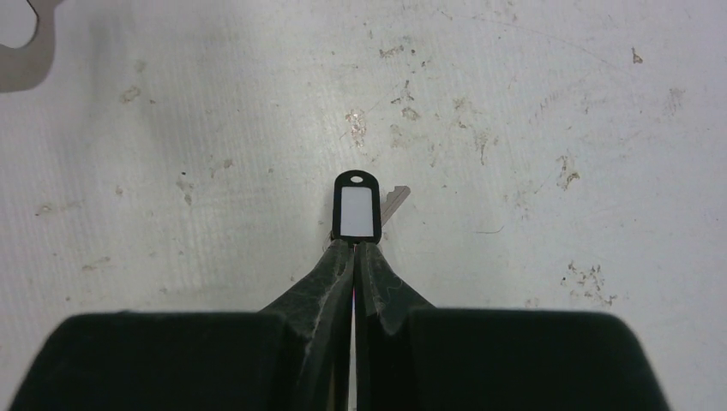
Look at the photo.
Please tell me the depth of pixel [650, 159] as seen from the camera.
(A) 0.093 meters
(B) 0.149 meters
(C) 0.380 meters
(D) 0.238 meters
D
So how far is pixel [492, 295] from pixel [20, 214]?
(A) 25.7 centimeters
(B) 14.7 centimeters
A
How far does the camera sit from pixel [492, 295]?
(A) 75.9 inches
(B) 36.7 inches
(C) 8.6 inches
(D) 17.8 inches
C
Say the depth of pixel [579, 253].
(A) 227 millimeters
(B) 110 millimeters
A
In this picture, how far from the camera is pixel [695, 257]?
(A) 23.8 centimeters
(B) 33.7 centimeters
A
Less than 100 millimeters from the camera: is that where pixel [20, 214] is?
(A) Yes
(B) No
B
